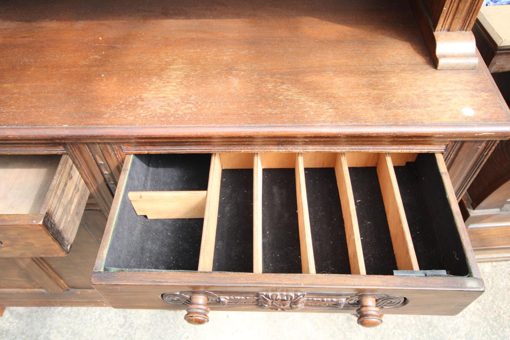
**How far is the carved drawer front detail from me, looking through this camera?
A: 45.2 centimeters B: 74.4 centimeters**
B

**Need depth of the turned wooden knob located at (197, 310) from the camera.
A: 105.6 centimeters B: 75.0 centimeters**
B

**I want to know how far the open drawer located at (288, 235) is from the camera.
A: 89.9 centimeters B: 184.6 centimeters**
A

